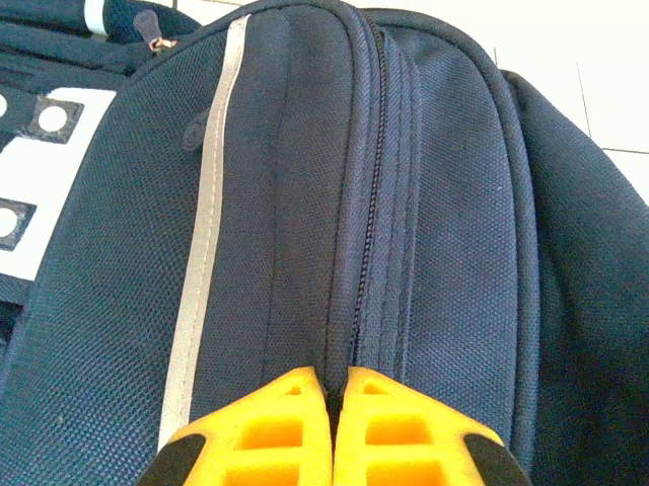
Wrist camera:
From the camera's viewpoint, is pixel (501,351) closer in than pixel (158,225)? Yes or no? -> Yes.
what is the distance from camera to pixel (31,407) minus the distance to pixel (455,420)
Use a full sentence. -> The offset in depth of pixel (31,407) relative to pixel (455,420) is 50 millimetres.
How far is pixel (31,407) located from pixel (455,420)? Use a full sentence. -> Measured point to point, pixel (31,407) and pixel (455,420) are 121 millimetres apart.
Pixel (158,225) is how far from pixel (234,291)? Use a full sentence. -> From pixel (234,291) to pixel (158,225) it is 37 millimetres.
Pixel (404,258) is how far from the camera? Use a full sentence. -> From the lens, pixel (404,258) is about 108 millimetres away.
Give me the depth of pixel (32,384). Use a full sentence. -> Pixel (32,384) appears at a camera distance of 121 millimetres.
How far into the scene is pixel (234,291), counting from the camera? Use a full sentence. -> The distance from the camera to pixel (234,291) is 117 millimetres.
